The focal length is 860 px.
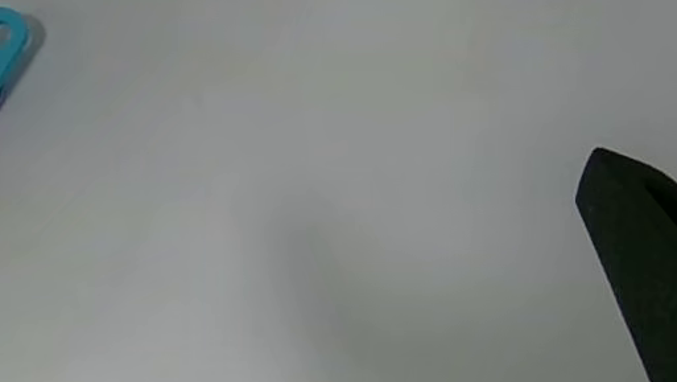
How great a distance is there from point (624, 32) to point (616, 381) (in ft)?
0.354

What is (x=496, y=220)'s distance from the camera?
0.275 meters

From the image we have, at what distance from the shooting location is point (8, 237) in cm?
27.9

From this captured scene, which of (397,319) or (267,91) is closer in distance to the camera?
(397,319)

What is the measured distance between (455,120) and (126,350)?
12.8 cm

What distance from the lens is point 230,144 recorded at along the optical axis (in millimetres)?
284

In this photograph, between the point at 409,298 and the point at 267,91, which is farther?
the point at 267,91

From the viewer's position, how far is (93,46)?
29.6cm

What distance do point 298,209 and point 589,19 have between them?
0.359ft

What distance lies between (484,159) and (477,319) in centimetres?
5.0

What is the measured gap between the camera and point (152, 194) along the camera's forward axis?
281 mm

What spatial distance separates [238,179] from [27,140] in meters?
0.077

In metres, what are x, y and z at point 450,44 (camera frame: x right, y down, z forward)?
(0.035, -0.047, 0.291)

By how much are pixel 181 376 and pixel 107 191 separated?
67mm

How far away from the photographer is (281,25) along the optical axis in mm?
295

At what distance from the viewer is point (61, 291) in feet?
0.896

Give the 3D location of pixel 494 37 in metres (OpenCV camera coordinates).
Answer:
(0.048, -0.049, 0.291)

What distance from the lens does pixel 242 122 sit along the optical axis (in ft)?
0.939

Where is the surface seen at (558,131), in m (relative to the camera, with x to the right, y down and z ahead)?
(0.066, -0.018, 0.282)

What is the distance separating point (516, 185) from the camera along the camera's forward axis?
277 millimetres
